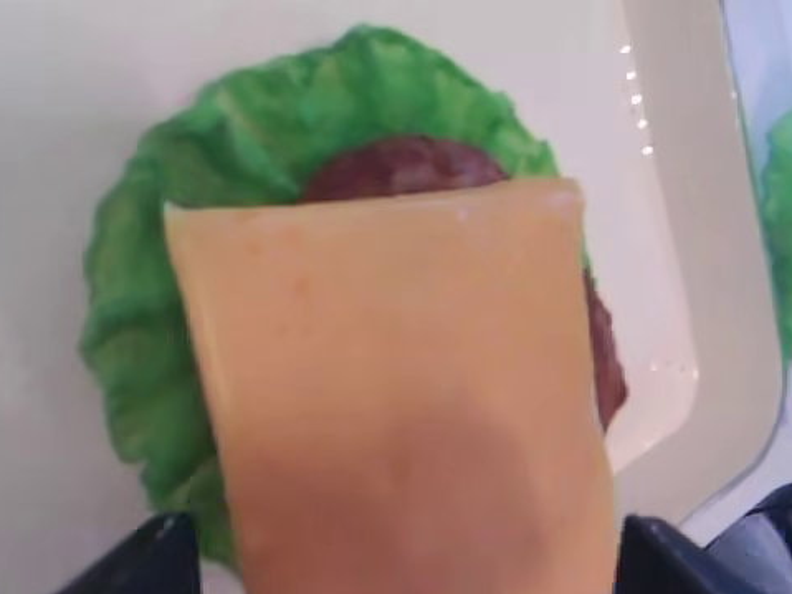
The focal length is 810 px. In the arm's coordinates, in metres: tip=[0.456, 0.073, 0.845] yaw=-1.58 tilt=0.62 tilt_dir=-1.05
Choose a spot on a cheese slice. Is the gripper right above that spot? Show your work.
Cheese slice: pixel (392, 346)
Going straight down, the gripper lands at: (358, 523)
Error right in the image ≈ 0.008 m
Error up in the image ≈ 0.029 m
Image right, in the arm's axes = (cos(yaw), sin(yaw)) = (cos(-1.58), sin(-1.58)) = (-0.009, -1.000)
Image up, in the arm's axes = (-sin(yaw), cos(yaw)) = (1.000, -0.009)
Move = error right * image right + error up * image up = 0.008 * (-0.009, -1.000) + 0.029 * (1.000, -0.009) = (0.029, -0.008) m
Target = tip + move = (0.456, 0.073) + (0.029, -0.008) = (0.485, 0.065) m
Length of the move = sqrt(0.029^2 + (-0.008)^2) = 0.030 m
Lined up (within 0.02 m)? 0.030 >= 0.02, so no
